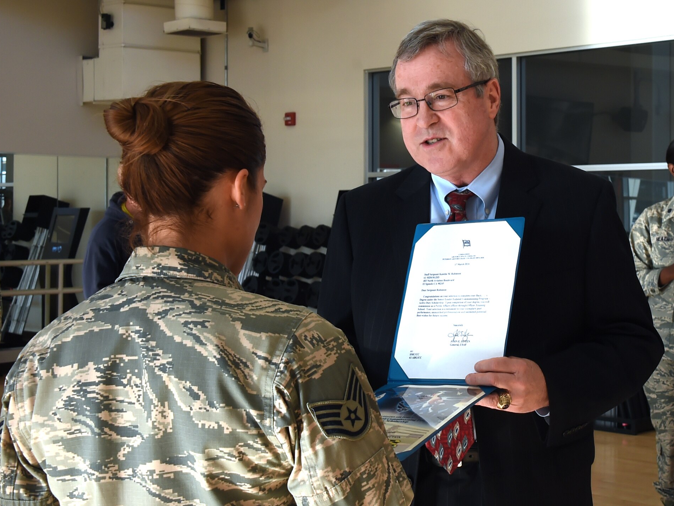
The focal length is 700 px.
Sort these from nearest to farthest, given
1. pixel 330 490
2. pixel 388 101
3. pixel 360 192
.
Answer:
pixel 330 490 → pixel 360 192 → pixel 388 101

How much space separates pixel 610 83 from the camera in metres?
6.15

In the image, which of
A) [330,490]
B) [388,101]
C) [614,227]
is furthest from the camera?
[388,101]

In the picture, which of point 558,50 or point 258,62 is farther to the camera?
point 258,62

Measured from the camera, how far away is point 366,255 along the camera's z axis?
178cm

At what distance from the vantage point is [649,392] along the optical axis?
4.05 metres

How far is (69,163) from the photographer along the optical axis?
8.24m

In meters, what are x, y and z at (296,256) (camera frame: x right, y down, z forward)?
(-0.44, 0.04, 7.68)

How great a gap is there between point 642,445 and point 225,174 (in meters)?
5.03

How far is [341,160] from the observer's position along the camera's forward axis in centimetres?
769

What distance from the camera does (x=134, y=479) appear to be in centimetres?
100

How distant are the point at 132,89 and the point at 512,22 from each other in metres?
4.22

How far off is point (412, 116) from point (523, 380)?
0.71 m

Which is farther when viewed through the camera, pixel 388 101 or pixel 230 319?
pixel 388 101

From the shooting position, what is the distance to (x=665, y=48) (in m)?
5.83

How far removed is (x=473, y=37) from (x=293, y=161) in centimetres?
645

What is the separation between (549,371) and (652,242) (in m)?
3.11

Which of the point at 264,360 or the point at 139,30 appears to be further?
the point at 139,30

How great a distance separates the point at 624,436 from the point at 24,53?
7.17 m

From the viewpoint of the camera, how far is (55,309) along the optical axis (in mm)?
8116

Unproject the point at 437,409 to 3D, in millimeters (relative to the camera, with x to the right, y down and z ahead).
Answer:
(169, 263, 1185)

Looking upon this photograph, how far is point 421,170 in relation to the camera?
1.84m

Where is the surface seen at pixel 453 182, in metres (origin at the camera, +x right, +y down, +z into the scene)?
(0.29, -0.17, 1.73)
